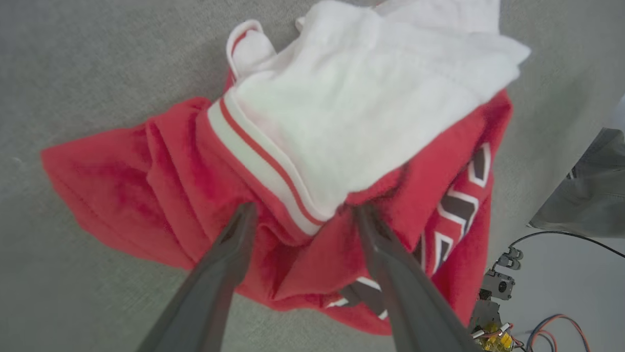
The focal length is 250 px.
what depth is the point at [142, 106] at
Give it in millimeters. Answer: 138 millimeters
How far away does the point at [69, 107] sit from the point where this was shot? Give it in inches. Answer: 5.0 inches
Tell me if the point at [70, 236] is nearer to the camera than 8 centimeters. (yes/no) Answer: no
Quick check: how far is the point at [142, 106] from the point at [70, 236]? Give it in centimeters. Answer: 8.1 centimeters
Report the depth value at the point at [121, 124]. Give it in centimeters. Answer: 13.5 centimeters
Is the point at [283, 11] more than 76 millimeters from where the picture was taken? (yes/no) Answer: yes
